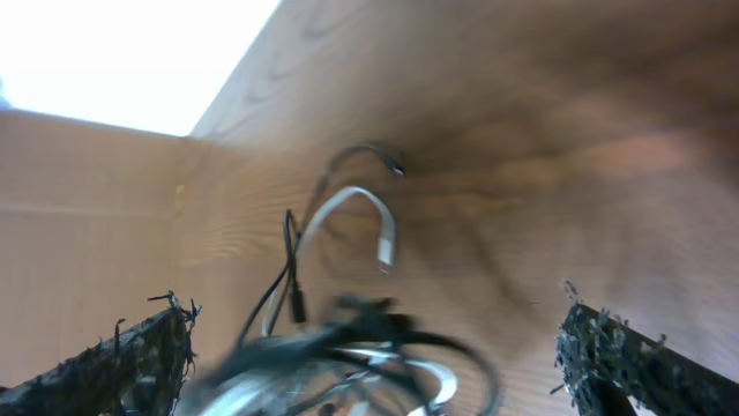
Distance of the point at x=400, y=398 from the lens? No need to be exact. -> around 26 centimetres
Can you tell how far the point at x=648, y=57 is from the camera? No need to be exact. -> around 16 centimetres
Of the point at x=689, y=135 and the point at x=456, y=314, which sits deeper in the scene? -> the point at x=456, y=314
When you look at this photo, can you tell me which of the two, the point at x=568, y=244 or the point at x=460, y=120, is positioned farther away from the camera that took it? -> the point at x=460, y=120
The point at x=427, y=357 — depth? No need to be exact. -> around 25 centimetres
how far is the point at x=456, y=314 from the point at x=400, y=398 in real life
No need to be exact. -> around 8 centimetres
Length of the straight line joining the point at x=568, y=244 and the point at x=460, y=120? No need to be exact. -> around 10 centimetres
